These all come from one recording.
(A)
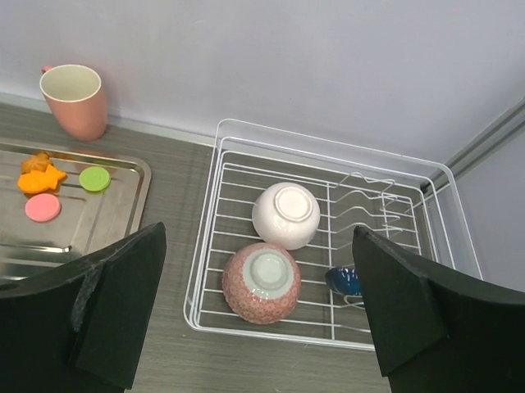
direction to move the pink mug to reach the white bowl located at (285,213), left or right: right
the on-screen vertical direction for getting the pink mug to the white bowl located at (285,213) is down
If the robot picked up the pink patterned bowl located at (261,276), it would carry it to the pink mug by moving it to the left in the frame.
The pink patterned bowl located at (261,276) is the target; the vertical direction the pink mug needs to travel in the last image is down.
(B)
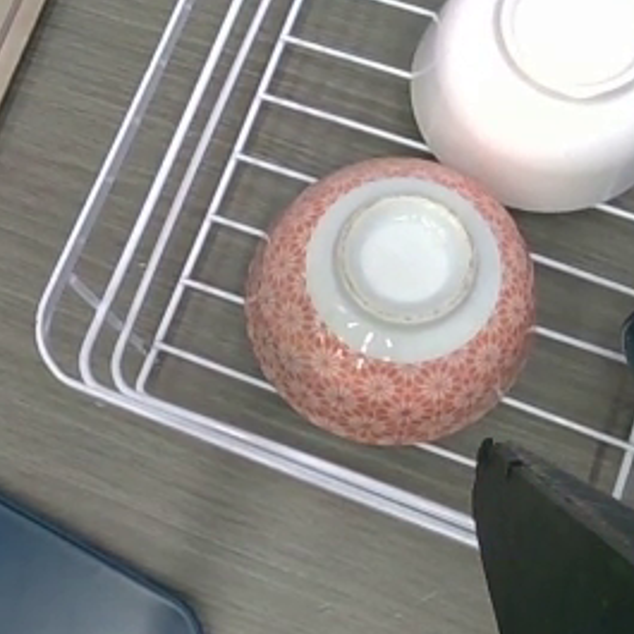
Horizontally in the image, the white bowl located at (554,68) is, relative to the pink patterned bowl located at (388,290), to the right.
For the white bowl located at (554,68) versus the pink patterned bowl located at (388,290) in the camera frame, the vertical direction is up.
